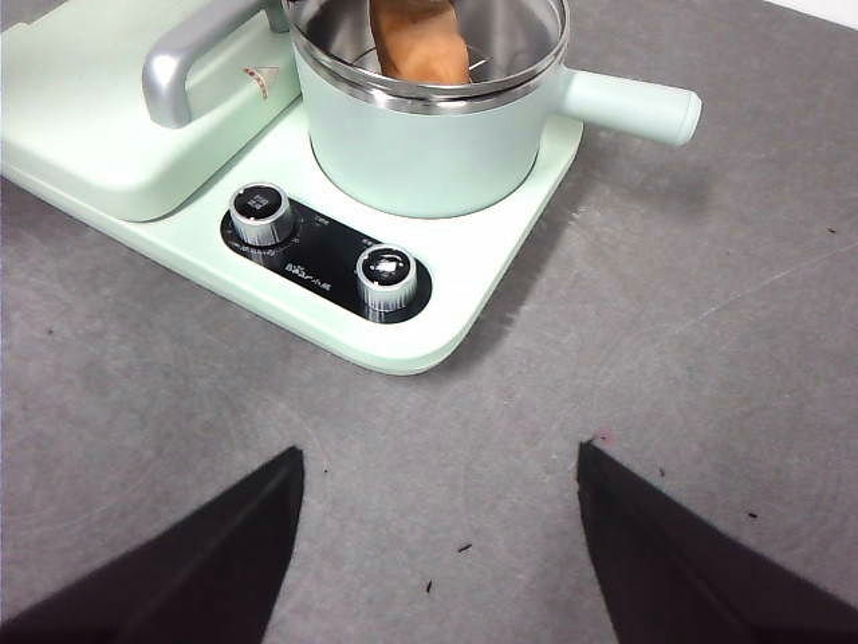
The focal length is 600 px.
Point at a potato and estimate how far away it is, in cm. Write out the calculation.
Pixel: (417, 42)
Endpoints: (376, 42), (465, 42)
Apparent span = 465 - 376 = 89 px
Actual span ~ 5.2 cm
Distance from the camera = focal length * actual span / apparent span = 600 * 5.2 / 89 = 35.1 cm
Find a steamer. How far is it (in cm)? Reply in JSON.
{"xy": [429, 141], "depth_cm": 32.0}
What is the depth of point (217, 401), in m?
0.359
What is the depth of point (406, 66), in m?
0.333
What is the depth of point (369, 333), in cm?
32.5
